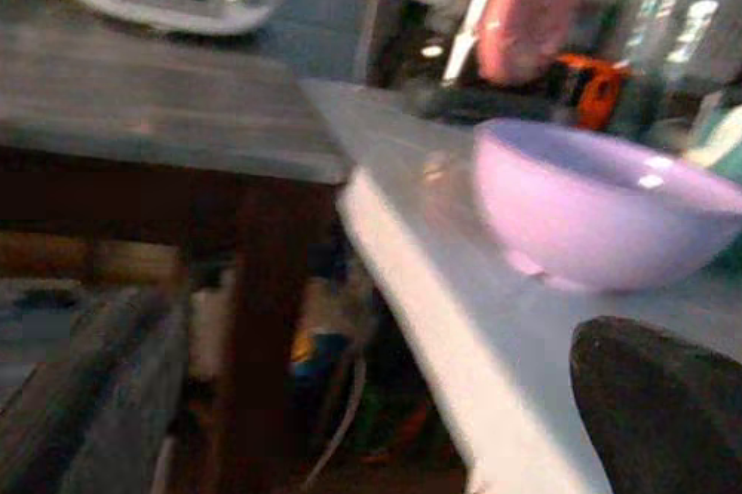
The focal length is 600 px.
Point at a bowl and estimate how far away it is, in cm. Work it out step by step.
Position in the image: (606, 202)
Endpoints: (474, 189), (731, 241)
Span in the image = sqrt((731 - 474)^2 + (241 - 189)^2) = 262 px
Physical span ≈ 12.3 cm
Distance = focal length * physical span / span in the image = 600 * 12.3 / 262 = 28.2 cm
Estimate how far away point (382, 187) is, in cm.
39.6
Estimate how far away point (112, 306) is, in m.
0.09
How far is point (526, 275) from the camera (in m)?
0.31
